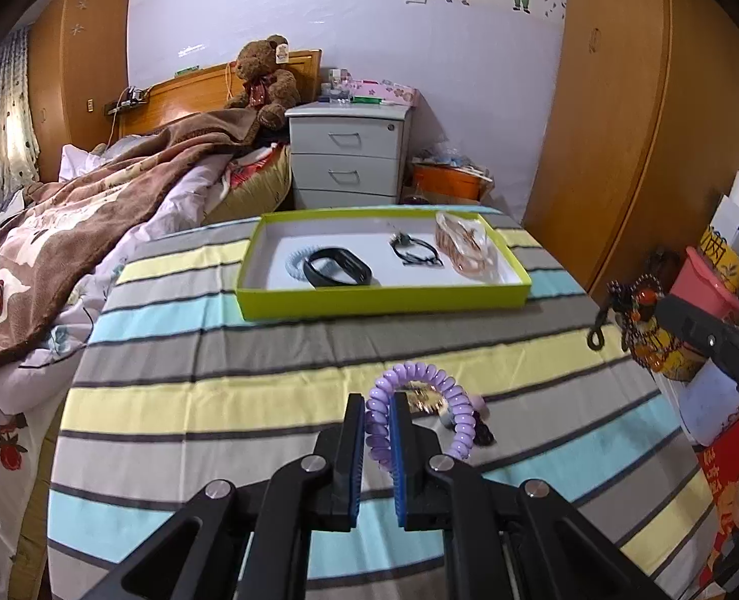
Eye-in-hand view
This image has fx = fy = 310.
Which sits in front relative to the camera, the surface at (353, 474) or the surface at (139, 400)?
Going with the surface at (353, 474).

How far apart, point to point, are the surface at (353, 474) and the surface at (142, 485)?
18.5 cm

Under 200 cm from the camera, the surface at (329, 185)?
yes

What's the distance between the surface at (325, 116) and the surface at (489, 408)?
About 100.2 cm.

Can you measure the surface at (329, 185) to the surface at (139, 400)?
100.6 cm or so.

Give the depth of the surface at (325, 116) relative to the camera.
Depth: 89.7 cm.

